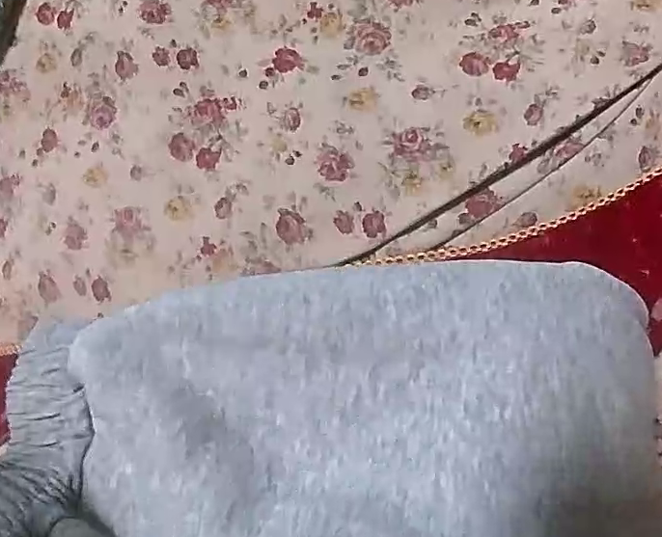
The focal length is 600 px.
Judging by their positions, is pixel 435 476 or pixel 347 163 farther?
pixel 347 163

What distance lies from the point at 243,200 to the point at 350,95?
0.397 feet

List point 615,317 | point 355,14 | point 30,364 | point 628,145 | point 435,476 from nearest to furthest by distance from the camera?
point 435,476
point 615,317
point 30,364
point 628,145
point 355,14

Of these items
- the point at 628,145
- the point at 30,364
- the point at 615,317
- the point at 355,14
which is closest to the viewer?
the point at 615,317

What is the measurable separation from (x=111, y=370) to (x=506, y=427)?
0.137m

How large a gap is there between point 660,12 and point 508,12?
0.130 meters

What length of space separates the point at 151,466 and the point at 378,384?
0.266 feet

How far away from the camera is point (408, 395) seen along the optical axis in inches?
7.27

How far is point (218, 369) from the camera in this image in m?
0.198

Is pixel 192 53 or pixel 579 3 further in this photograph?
pixel 192 53

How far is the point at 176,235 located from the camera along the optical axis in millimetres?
505

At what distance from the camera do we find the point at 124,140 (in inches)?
20.47

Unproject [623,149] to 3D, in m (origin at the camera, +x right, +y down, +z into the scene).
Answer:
(0.220, -0.101, 0.416)

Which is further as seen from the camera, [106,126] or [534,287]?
[106,126]

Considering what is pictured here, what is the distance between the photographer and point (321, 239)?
0.476m

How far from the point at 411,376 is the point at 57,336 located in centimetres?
15.1

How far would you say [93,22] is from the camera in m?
0.517

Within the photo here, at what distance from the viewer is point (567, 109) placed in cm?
42.6

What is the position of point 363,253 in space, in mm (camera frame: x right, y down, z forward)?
(25, -12, 469)

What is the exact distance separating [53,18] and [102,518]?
0.530m

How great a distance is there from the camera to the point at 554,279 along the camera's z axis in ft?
0.690

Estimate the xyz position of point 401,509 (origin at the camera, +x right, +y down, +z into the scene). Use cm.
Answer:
(1.9, 6.9, 15.9)

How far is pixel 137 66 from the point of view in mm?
511
